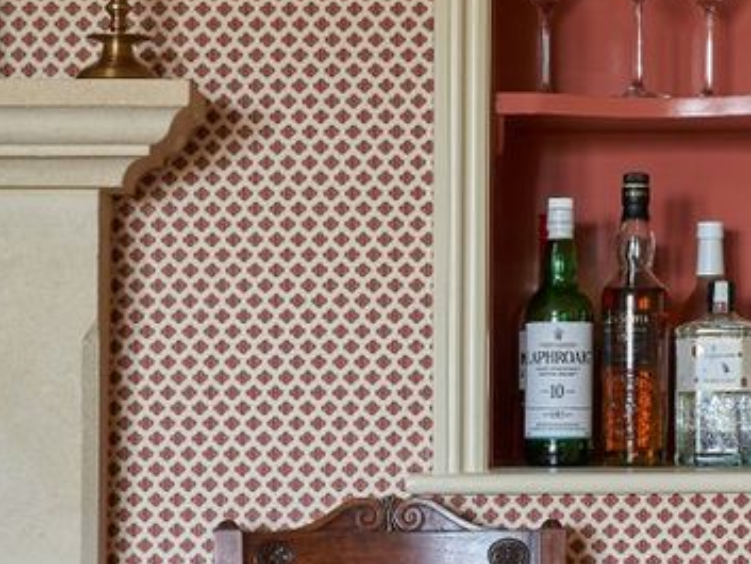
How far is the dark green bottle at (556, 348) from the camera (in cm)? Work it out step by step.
Opposite edges: (556, 197), (556, 467)
Actual size ≈ 33.2 cm
Size in pixels = 467 − 197 = 270 px
Focal length ≈ 2120 px
Distance = focal length × actual size ÷ size in pixels = 2120 × 33.2 ÷ 270 = 260.7 cm
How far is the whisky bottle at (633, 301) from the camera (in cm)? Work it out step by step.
Opposite edges: (633, 171), (633, 467)
Actual size ≈ 37.4 cm
Size in pixels = 467 − 171 = 296 px
Distance = focal length × actual size ÷ size in pixels = 2120 × 37.4 ÷ 296 = 267.9 cm
